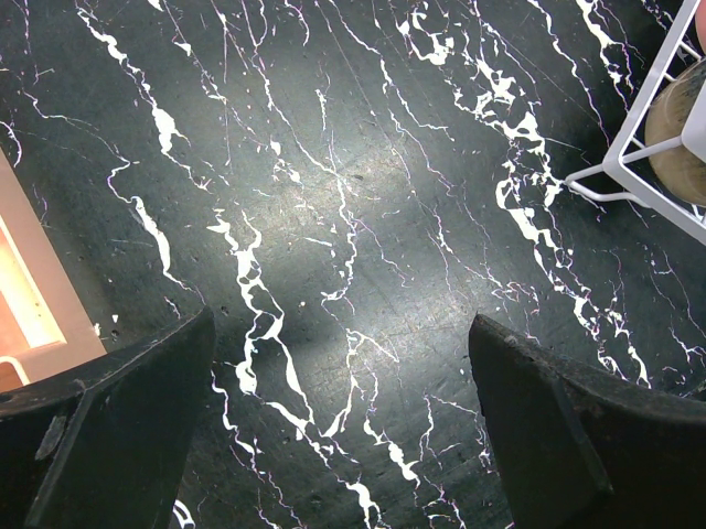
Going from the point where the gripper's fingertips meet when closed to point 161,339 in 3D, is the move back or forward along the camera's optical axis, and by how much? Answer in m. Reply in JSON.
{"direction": "back", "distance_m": 0.037}

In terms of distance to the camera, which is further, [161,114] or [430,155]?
[430,155]

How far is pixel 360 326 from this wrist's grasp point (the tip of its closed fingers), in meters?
0.136

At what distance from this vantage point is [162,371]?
0.107 metres

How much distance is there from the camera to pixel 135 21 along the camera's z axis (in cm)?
26.3

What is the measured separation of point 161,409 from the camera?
106mm

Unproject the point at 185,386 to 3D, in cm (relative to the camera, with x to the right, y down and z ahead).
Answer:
(-4.5, 3.4, 12.2)

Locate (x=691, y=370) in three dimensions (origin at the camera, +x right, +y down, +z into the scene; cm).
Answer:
(26.9, 8.0, 33.2)

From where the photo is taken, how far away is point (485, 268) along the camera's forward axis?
0.990 ft

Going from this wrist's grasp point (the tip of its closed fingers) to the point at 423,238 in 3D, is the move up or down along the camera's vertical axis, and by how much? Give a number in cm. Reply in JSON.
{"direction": "up", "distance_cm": 3.8}

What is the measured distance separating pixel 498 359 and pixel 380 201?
18.5cm

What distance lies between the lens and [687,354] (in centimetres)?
33.2

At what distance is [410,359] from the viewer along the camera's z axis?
0.948 feet

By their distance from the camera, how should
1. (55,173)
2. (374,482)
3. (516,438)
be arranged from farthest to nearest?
(374,482) > (55,173) > (516,438)

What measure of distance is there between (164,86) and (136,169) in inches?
2.15

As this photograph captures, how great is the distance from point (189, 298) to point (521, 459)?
21.3 centimetres

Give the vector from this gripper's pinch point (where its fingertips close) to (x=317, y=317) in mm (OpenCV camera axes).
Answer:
(-16, 13, 129)

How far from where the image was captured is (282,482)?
0.270 meters

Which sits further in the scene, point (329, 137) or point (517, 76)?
point (517, 76)

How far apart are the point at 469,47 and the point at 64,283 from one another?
0.305 meters

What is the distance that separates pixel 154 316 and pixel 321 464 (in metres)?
0.139

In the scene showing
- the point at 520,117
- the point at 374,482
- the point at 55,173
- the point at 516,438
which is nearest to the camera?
the point at 516,438

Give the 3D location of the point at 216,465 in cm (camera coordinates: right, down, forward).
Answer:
(-7.8, 12.1, 26.3)

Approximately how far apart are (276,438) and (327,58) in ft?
0.813

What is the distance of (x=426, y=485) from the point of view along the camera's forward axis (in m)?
0.288

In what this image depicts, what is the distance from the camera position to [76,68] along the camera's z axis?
0.256 meters

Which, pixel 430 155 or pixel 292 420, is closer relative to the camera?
pixel 292 420
